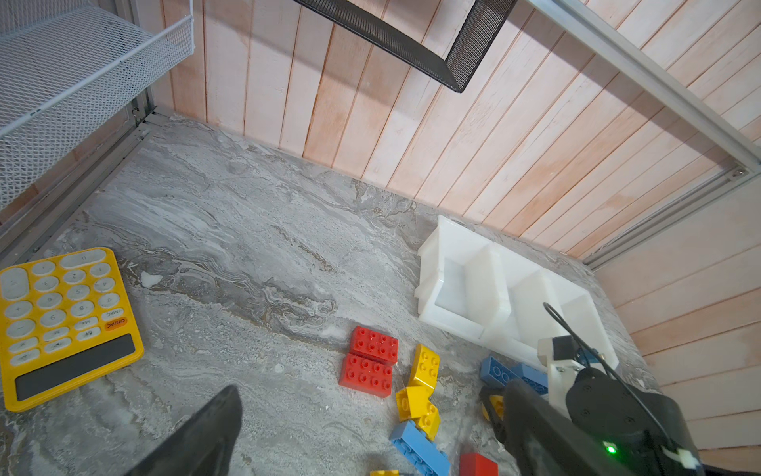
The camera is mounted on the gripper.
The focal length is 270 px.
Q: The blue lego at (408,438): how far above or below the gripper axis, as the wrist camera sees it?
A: down: 229 mm
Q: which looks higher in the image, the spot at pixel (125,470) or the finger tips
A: the finger tips
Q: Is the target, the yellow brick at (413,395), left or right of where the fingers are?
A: right
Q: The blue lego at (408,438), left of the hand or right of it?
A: right
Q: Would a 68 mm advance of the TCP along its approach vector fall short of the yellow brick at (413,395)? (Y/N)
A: Y
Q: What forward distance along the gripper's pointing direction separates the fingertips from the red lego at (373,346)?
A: about 201 mm
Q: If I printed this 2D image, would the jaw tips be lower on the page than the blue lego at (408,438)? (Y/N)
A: N
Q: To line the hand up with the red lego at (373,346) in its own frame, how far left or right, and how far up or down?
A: right: 4 mm / down: 184 mm
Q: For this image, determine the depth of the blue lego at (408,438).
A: about 301 mm
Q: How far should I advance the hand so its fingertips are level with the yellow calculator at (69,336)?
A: about 129 mm
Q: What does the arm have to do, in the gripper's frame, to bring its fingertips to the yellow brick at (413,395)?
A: right: 53 mm / down: 215 mm / forward: 156 mm
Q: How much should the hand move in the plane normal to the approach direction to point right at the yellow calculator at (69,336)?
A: left: 280 mm / down: 94 mm
